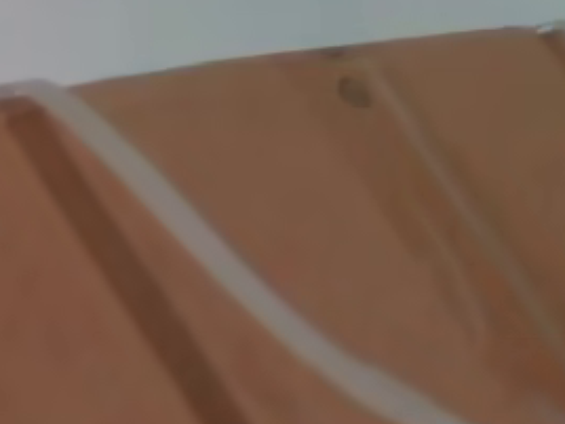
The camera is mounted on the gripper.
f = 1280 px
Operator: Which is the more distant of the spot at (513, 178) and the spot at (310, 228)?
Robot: The spot at (513, 178)
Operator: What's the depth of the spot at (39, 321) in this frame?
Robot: Around 426 mm
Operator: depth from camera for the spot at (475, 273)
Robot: Around 543 mm
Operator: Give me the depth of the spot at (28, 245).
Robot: Around 446 mm
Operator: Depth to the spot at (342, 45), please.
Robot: Around 648 mm
